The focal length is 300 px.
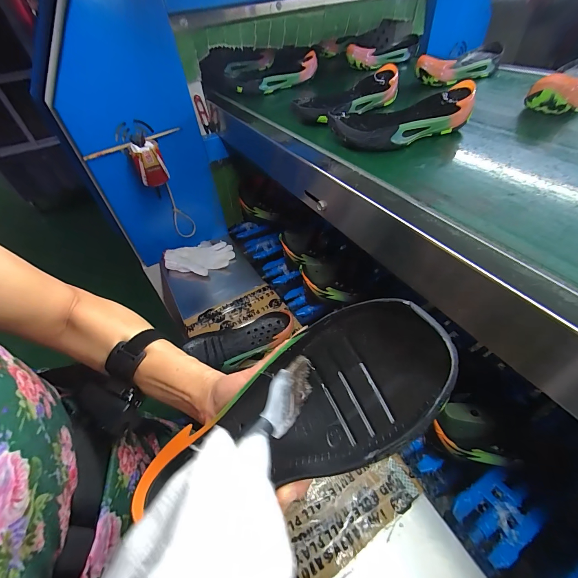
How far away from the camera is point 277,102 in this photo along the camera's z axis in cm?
79.6

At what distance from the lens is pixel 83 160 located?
2.229ft

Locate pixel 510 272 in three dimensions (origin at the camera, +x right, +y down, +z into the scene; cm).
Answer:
(20.1, -1.5, 26.8)

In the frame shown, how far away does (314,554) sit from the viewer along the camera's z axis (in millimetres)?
430

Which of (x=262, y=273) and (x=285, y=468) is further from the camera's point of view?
(x=262, y=273)

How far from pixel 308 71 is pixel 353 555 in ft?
3.287

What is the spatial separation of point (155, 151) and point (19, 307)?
542mm

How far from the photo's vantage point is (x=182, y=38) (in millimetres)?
670

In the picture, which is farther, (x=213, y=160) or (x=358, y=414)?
(x=213, y=160)

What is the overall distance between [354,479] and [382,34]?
1.327 meters

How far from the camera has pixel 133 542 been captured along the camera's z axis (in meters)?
0.157

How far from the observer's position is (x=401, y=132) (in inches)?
18.04

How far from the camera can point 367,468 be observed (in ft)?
1.650

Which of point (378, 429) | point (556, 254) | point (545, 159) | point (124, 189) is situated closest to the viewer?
point (378, 429)

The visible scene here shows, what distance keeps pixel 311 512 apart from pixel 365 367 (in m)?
0.391

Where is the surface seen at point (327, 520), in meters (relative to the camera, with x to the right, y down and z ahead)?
(0.059, 0.356, 0.455)

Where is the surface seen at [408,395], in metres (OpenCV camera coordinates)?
(0.071, 0.064, 0.176)

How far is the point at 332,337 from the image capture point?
0.230m

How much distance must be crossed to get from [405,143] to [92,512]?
1.973 ft

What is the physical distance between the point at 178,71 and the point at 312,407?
817 millimetres

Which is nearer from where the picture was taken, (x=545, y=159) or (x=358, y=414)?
(x=358, y=414)

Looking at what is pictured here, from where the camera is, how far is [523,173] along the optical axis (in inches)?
16.67

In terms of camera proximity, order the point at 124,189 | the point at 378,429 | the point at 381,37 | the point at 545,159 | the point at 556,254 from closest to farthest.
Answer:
the point at 378,429, the point at 556,254, the point at 545,159, the point at 124,189, the point at 381,37
